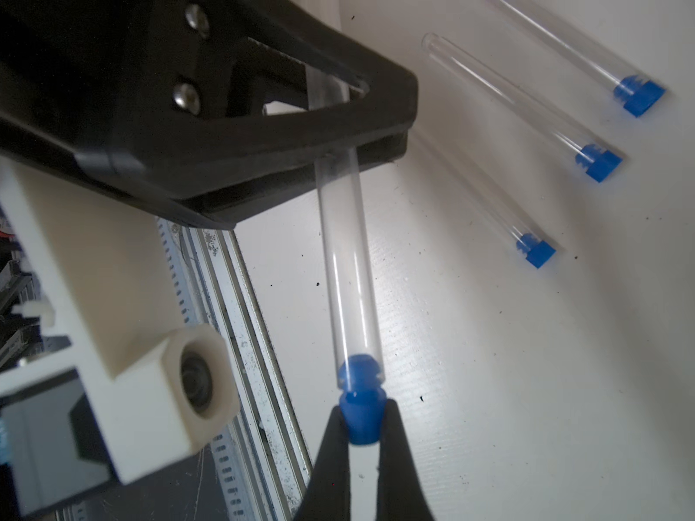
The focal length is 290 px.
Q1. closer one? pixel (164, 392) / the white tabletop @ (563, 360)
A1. pixel (164, 392)

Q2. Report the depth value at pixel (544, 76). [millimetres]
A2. about 187 millimetres

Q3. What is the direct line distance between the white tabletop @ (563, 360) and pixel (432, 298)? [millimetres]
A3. about 90 millimetres

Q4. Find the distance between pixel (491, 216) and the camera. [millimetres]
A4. about 204 millimetres

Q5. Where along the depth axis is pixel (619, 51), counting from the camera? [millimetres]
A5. about 170 millimetres

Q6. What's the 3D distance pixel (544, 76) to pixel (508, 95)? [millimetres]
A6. about 22 millimetres

